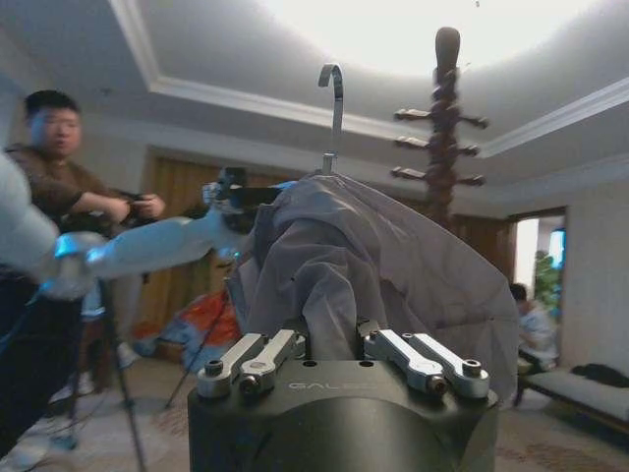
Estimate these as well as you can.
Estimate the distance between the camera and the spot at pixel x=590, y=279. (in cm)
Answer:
388 centimeters.
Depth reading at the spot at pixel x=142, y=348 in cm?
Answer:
384 centimeters.
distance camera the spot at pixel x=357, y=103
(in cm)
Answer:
347 centimeters.
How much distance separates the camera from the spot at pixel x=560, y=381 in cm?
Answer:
324 centimeters.
